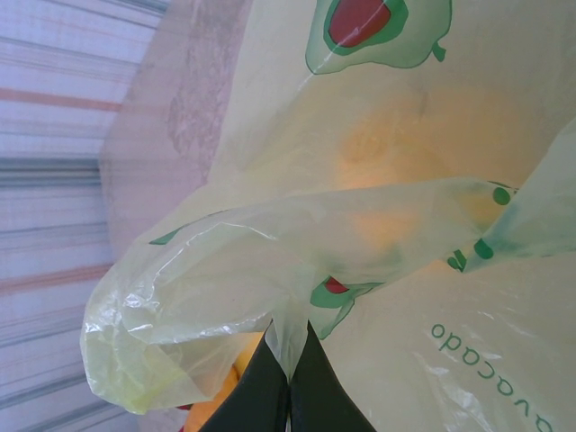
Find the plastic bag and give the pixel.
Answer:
(226, 261)

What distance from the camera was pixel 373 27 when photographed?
7.93 inches

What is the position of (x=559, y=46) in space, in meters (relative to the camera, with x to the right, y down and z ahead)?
(0.114, -0.070, 0.146)

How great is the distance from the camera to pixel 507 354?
0.564ft

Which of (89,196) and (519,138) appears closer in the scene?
(519,138)

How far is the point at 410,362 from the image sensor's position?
0.214m

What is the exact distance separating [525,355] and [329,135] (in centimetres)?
16.6

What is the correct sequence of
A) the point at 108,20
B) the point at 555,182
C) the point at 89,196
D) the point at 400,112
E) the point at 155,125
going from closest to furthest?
1. the point at 555,182
2. the point at 400,112
3. the point at 108,20
4. the point at 155,125
5. the point at 89,196

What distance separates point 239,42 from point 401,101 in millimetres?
197

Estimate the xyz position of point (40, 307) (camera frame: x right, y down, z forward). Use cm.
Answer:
(-53.5, 20.3, 76.4)

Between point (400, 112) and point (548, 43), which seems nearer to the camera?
point (548, 43)

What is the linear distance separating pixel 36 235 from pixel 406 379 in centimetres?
85.8

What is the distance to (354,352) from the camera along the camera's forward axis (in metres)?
0.249

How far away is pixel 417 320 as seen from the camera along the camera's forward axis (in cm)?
20.9

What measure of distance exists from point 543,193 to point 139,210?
60.8 cm

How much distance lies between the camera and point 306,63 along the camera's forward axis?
25.2 cm

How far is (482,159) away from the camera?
0.173 meters

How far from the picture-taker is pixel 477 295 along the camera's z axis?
181 millimetres
